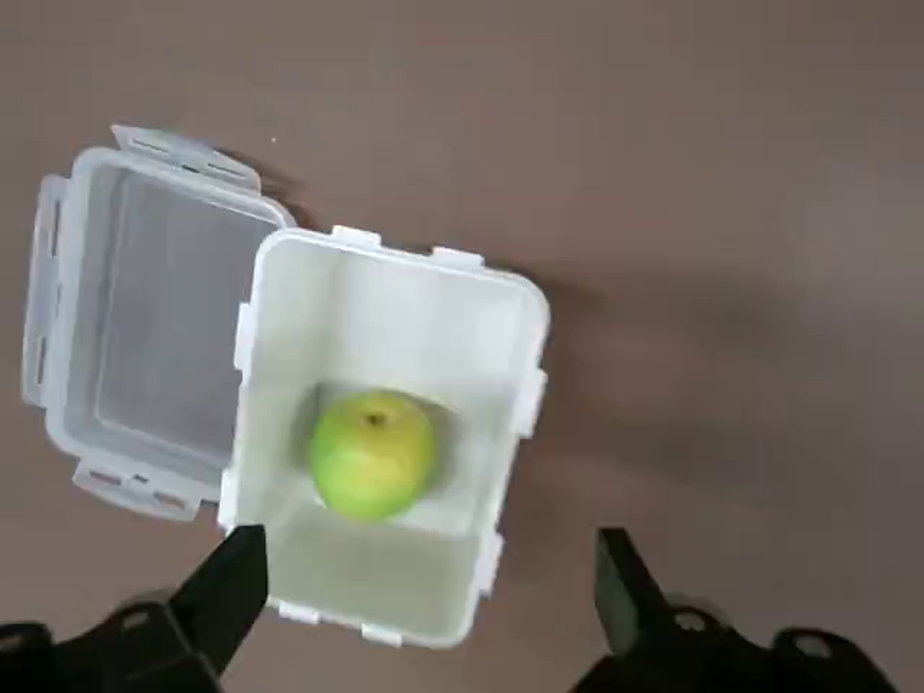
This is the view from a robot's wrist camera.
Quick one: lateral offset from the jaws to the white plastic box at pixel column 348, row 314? Left by 7.6 cm.
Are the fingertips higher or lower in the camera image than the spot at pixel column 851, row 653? Higher.
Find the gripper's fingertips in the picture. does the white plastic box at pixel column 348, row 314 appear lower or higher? Higher.
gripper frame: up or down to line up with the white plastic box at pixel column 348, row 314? Up.
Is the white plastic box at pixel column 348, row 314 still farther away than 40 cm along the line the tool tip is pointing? No.
